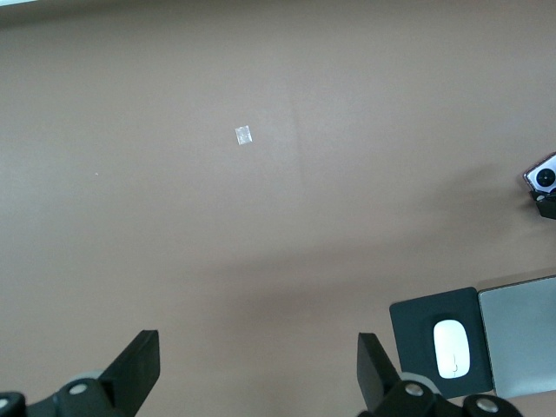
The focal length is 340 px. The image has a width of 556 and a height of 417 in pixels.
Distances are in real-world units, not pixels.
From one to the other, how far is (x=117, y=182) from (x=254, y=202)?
0.254 m

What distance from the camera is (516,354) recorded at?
620 millimetres

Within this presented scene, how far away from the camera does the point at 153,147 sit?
1.996 feet

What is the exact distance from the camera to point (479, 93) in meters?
0.582

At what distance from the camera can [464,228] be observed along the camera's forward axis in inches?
23.91

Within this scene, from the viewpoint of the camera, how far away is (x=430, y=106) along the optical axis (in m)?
0.587

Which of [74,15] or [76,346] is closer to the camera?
[74,15]

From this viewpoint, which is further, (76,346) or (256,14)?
(76,346)

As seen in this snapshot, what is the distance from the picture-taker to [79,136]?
24.02 inches

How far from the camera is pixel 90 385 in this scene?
11.0 centimetres

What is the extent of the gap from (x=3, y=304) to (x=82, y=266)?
17.9cm

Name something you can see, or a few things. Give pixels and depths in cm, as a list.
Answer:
- small pale scrap (242, 135): 60.2 cm
- table (258, 353): 64.1 cm

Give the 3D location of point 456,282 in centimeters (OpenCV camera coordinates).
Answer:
(32.4, 13.0, 61.7)

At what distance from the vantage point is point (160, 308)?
2.092ft

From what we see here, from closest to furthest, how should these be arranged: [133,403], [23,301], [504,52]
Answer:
[133,403] < [504,52] < [23,301]

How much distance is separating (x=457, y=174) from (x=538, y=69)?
21.9 cm

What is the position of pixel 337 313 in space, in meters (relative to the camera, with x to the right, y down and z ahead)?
(0.106, 0.189, 0.629)

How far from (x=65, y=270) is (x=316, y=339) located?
495mm
